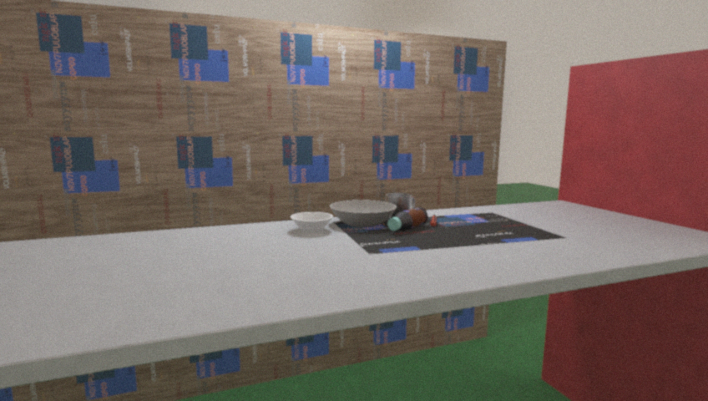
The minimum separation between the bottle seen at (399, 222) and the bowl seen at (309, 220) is 5.3 inches.
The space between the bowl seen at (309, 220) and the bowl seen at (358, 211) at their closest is 0.5 inches.
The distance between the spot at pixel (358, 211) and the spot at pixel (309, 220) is 8.8 inches.
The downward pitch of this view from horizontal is 10 degrees.
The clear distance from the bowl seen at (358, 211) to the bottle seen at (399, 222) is 0.7 inches.
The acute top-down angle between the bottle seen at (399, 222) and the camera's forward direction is 40 degrees.
